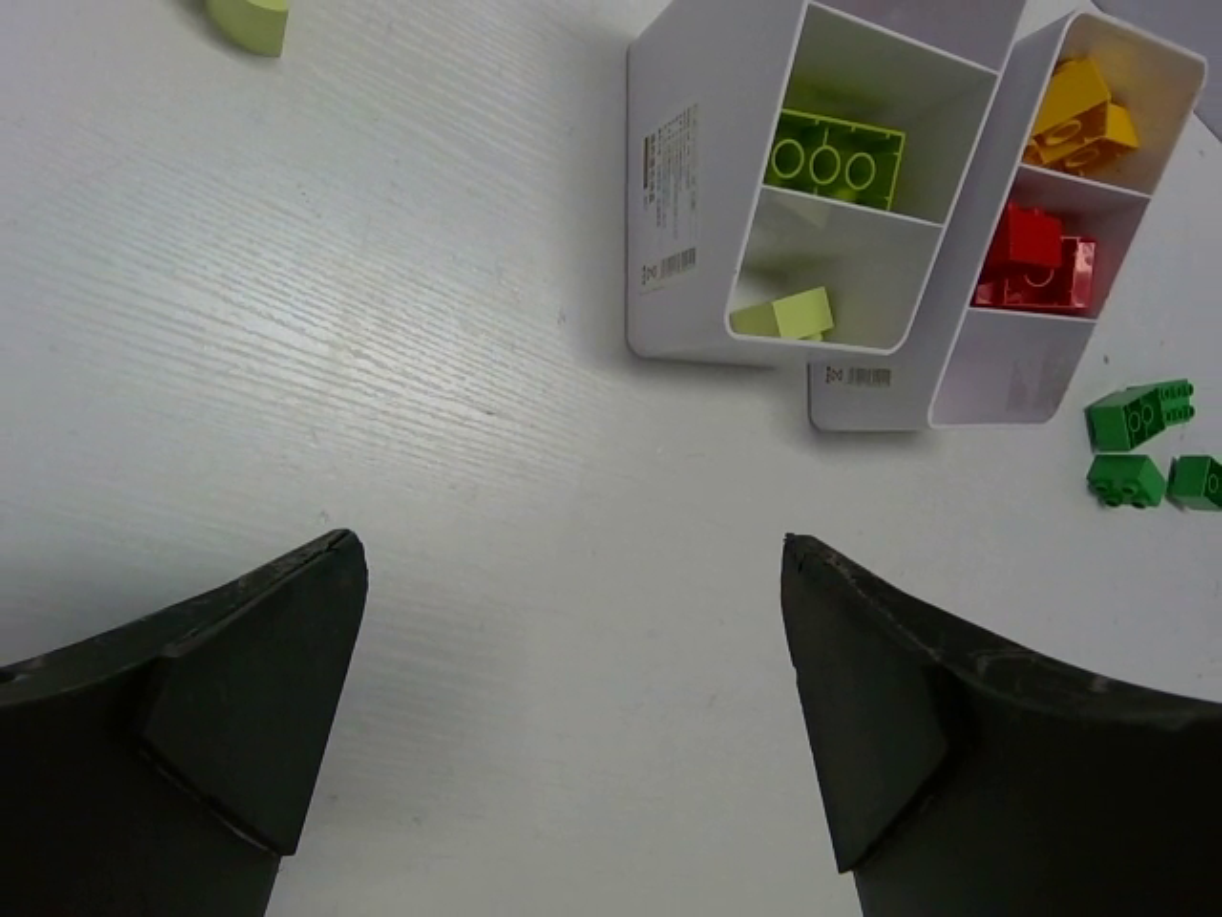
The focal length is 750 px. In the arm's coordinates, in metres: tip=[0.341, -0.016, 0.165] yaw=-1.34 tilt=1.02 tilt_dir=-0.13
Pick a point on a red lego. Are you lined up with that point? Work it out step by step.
Red lego: pixel (1024, 247)
Where the gripper would land if lowered straight down: (383, 524)
Error right in the picture ≈ 0.214 m
Error up in the picture ≈ 0.106 m
Picture right, in the arm's axes = (cos(yaw), sin(yaw)) = (cos(-1.34), sin(-1.34)) = (0.229, -0.973)
Picture up, in the arm's axes = (-sin(yaw), cos(yaw)) = (0.973, 0.229)
Move = error right · picture right + error up · picture up = 0.214 · (0.229, -0.973) + 0.106 · (0.973, 0.229) = (0.152, -0.184) m
New position = tip + move = (0.341, -0.016) + (0.152, -0.184) = (0.493, -0.200) m
Distance to move = √(0.152² + (-0.184)²) = 0.239 m
Lined up (within 0.02 m)? 0.239 ≥ 0.02, so no
